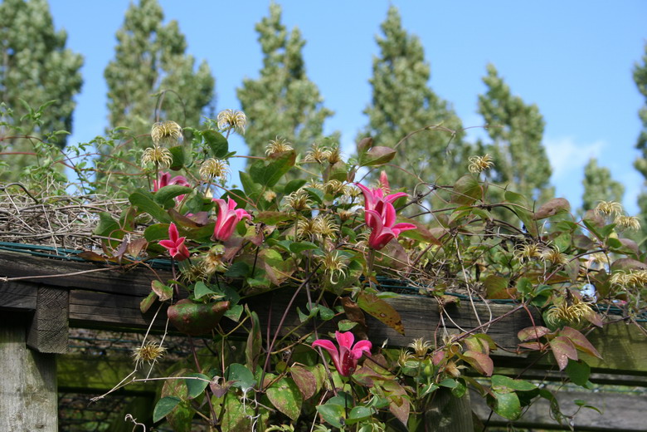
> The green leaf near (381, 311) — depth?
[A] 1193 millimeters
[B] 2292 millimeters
[A] 1193 millimeters
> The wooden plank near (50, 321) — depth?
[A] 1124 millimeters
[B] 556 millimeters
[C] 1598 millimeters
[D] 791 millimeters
[A] 1124 millimeters
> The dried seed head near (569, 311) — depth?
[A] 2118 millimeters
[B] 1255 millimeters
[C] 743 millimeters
[B] 1255 millimeters
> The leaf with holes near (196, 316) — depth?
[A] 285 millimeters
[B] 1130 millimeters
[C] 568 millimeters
[B] 1130 millimeters
